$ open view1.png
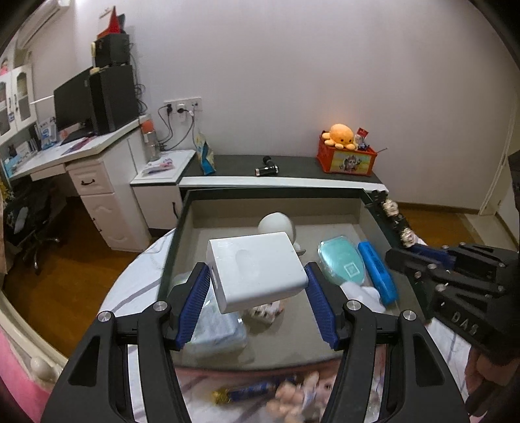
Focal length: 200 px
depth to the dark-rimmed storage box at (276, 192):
29.6 cm.
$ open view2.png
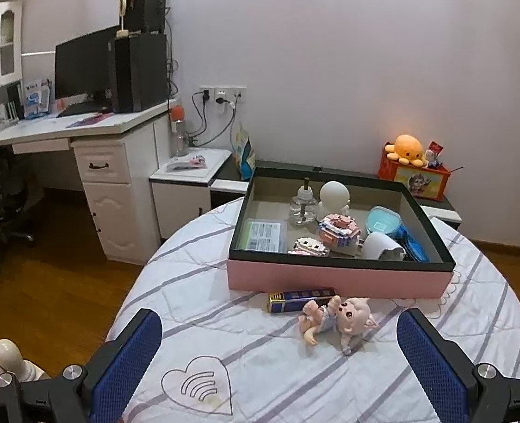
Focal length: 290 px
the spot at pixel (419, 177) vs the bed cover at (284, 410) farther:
The spot at pixel (419, 177).
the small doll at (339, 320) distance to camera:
26.8 cm.
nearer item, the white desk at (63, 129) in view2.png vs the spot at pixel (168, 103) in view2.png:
The white desk at (63, 129) in view2.png.
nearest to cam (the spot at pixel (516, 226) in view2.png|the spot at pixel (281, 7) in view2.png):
The spot at pixel (281, 7) in view2.png.
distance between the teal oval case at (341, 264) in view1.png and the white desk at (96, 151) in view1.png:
99.4 cm.
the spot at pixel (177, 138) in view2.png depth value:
140.1 cm.
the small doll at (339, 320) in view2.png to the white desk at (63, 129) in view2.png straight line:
131.3 cm.
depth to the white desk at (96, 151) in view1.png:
64.9 cm.
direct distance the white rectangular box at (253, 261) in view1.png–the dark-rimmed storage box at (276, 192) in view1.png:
20.1 cm.
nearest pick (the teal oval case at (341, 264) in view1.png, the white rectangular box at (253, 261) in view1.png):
The white rectangular box.
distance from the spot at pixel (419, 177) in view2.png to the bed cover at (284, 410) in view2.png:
127.5 cm.
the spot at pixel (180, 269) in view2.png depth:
35.3 cm.
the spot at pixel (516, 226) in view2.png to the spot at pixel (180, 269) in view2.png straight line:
214.5 cm.
